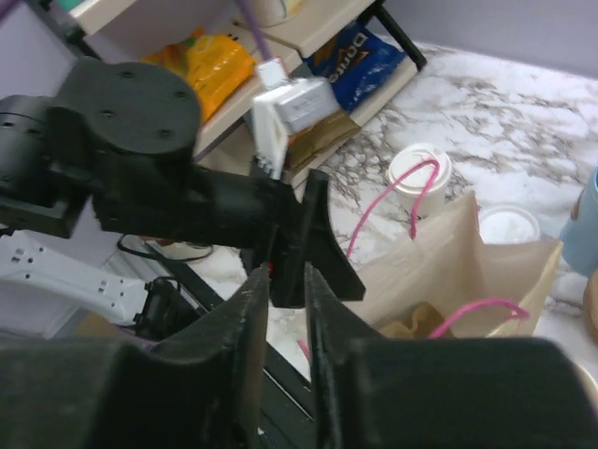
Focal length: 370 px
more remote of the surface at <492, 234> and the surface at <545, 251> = surface at <492, 234>
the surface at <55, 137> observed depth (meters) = 0.179
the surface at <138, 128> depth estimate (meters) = 0.171
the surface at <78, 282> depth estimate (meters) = 0.469
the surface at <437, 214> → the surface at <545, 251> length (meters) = 0.091
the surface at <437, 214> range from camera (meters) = 0.344
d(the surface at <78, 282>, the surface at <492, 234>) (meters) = 0.581
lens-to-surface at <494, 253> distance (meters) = 0.330
